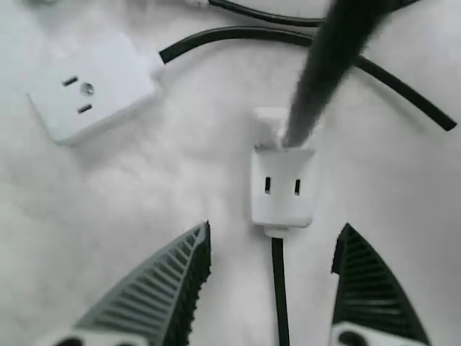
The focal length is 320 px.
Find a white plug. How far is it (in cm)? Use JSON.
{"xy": [95, 86], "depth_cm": 13.6}
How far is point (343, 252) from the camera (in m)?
0.107
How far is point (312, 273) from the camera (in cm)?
16.0
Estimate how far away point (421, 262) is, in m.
0.152
